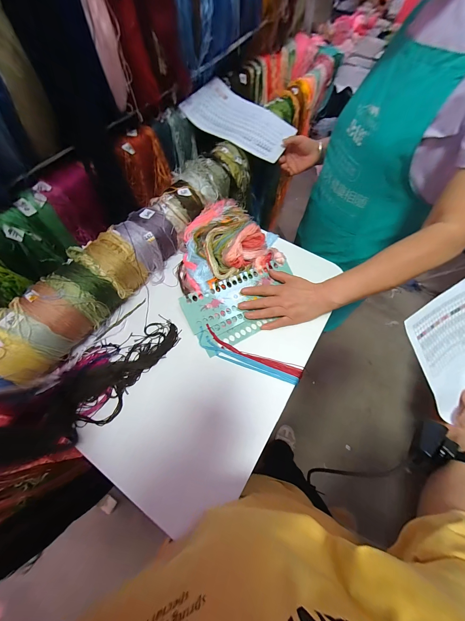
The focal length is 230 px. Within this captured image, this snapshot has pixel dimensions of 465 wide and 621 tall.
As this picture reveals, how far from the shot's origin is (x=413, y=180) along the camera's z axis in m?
0.446

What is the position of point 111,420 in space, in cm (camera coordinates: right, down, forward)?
(-19.3, 17.5, 37.3)

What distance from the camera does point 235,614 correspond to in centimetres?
14.8

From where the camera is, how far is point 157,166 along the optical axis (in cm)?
60.2

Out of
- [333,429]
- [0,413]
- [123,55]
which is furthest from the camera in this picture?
[333,429]

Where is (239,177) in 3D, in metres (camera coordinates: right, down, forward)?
(0.020, -0.364, 0.637)

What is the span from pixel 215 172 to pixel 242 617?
26.69 inches

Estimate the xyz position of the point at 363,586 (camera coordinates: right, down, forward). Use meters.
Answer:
(0.087, 0.182, 0.154)

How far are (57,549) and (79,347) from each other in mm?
984

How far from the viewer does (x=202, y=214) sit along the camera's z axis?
0.537 metres

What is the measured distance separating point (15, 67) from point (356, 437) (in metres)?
1.687

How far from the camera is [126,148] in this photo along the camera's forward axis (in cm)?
51.2

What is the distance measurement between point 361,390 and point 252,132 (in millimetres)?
1392

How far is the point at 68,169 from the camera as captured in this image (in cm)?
43.2

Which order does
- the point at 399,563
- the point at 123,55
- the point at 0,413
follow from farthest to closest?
the point at 123,55
the point at 0,413
the point at 399,563

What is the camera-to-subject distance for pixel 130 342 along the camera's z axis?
1.439 feet

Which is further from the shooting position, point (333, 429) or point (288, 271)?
point (333, 429)

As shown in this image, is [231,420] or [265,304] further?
[265,304]

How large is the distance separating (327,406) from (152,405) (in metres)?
1.173

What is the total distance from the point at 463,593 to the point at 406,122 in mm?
572

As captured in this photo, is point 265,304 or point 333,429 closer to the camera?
point 265,304

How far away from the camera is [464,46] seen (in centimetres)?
34.2

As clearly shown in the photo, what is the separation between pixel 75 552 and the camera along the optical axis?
87.7 cm
